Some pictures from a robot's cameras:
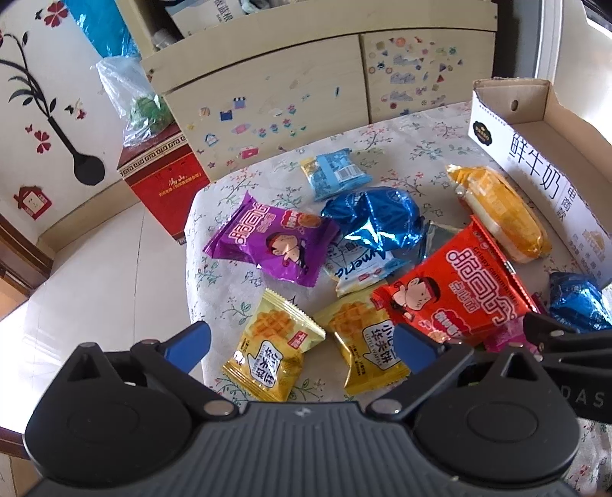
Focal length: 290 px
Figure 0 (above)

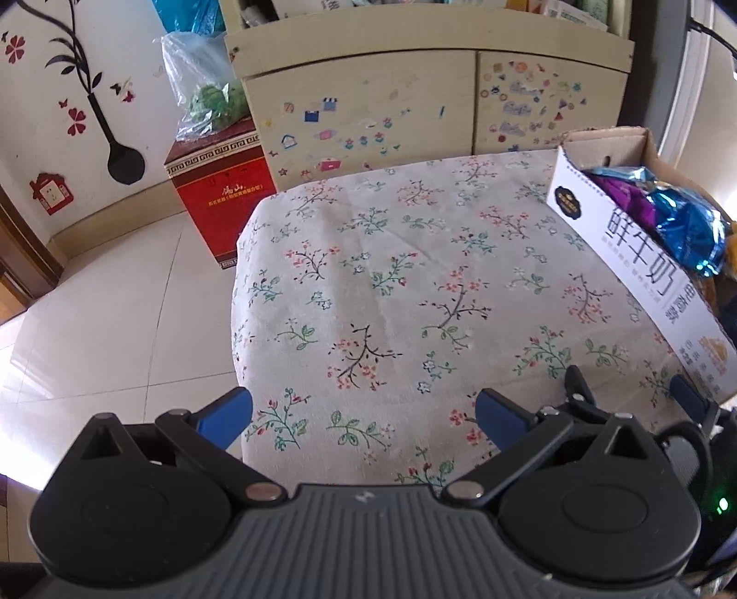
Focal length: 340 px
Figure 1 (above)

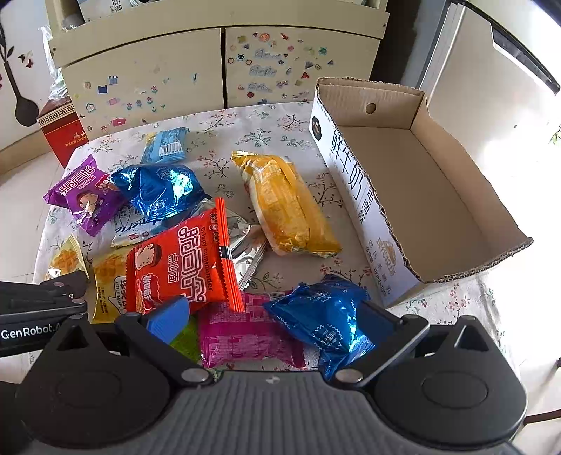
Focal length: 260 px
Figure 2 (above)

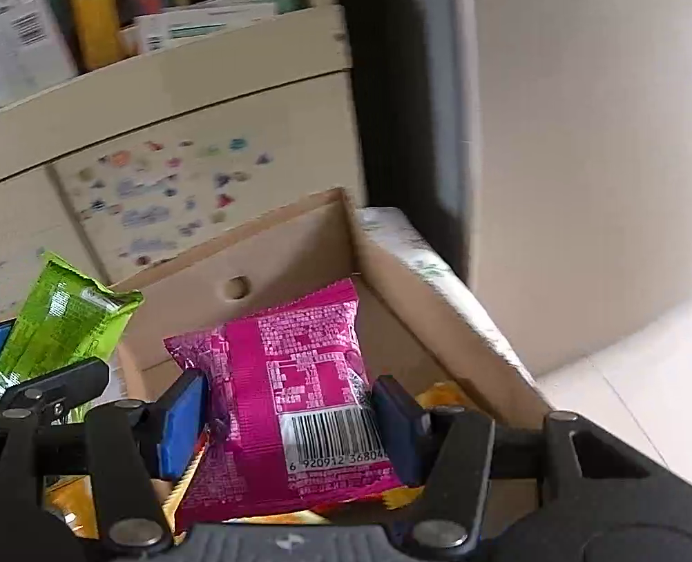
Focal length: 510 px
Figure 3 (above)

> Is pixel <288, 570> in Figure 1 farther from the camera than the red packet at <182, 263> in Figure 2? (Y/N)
N
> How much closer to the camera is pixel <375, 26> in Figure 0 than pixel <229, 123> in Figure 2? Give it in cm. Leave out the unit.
10.3
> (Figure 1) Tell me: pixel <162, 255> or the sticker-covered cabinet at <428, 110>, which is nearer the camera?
sticker-covered cabinet at <428, 110>
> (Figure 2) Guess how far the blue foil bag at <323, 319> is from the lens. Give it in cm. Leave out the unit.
16.9
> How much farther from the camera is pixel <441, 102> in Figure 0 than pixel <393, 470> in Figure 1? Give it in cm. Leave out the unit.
19.7
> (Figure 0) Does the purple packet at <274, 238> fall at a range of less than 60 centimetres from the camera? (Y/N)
Y
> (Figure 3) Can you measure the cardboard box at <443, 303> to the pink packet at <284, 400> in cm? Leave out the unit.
19.4
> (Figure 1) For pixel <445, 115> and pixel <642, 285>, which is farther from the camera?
pixel <445, 115>
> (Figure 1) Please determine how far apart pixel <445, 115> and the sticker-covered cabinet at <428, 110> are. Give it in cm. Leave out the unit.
2.5
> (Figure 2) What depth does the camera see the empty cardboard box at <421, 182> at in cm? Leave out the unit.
31.8
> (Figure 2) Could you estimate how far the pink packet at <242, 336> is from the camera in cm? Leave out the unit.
18.6
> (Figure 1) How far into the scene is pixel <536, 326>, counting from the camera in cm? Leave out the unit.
24.7
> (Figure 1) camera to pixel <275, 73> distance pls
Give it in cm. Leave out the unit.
30.1
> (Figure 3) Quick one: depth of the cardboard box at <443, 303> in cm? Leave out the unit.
30.9
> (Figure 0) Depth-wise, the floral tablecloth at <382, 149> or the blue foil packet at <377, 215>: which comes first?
blue foil packet
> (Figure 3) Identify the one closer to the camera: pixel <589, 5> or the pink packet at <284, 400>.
pink packet at <284, 400>
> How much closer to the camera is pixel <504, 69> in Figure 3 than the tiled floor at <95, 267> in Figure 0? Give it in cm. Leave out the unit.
44.6
